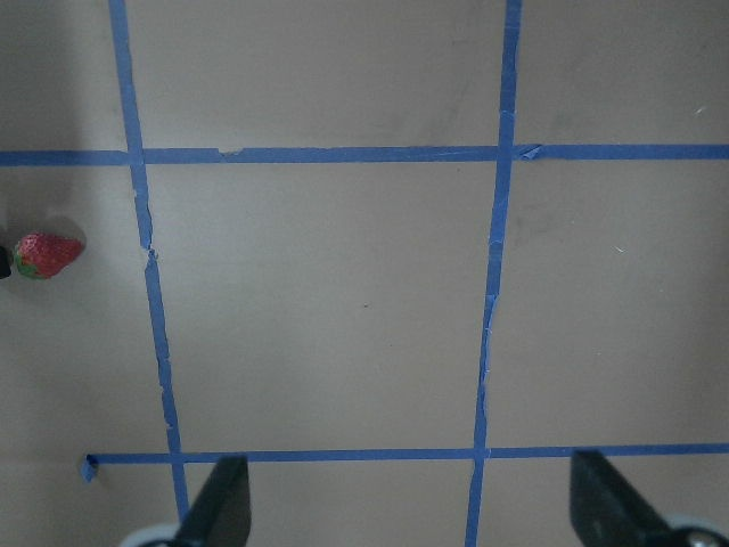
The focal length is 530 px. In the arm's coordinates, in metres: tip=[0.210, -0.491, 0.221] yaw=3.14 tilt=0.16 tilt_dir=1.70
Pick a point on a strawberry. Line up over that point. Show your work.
Strawberry: at (43, 255)
Spot straight below the gripper: (378, 275)
Gap right in the image ≈ -0.216 m
Gap up in the image ≈ 0.029 m
Image right, in the arm's axes = (cos(yaw), sin(yaw)) = (cos(3.14), sin(3.14)) = (-1.000, 0.002)
Image up, in the arm's axes = (-sin(yaw), cos(yaw)) = (-0.002, -1.000)
Move = gap right × image right + gap up × image up = -0.216 × (-1.000, 0.002) + 0.029 × (-0.002, -1.000) = (0.216, -0.029) m
Goal = tip + move = (0.210, -0.491) + (0.216, -0.029) = (0.426, -0.520) m
Distance to move = √(0.216² + (-0.029)²) = 0.218 m
Already lined up (within 0.02 m)? 0.218 ≥ 0.02, so no
